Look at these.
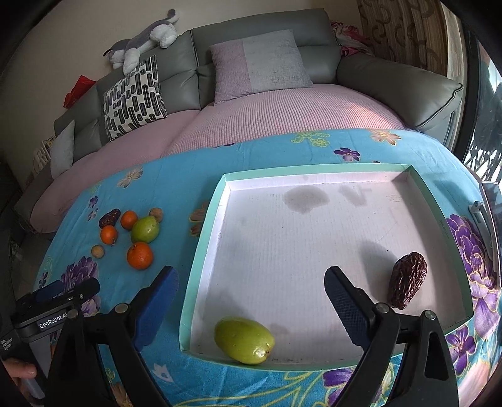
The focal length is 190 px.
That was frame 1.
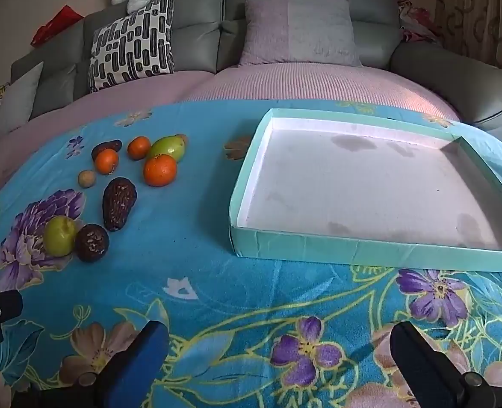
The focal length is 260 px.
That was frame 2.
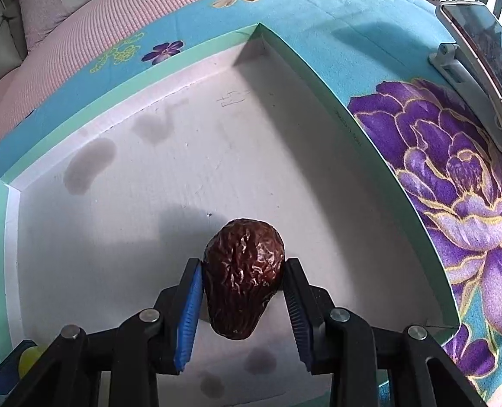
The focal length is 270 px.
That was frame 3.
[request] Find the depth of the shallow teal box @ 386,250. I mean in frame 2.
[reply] Approx. 160 mm.
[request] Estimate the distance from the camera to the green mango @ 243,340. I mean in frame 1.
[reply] Approx. 123 mm.
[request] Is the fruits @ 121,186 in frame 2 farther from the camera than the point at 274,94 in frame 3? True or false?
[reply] True.
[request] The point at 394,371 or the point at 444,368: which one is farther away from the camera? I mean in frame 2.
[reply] The point at 394,371.
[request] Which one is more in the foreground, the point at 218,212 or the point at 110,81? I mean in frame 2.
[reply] The point at 218,212.
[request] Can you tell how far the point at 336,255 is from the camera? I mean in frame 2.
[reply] Approx. 174 mm.
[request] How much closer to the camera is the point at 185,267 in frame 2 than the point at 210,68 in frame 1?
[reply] 564 mm.
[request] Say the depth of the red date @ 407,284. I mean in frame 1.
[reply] Approx. 121 mm.
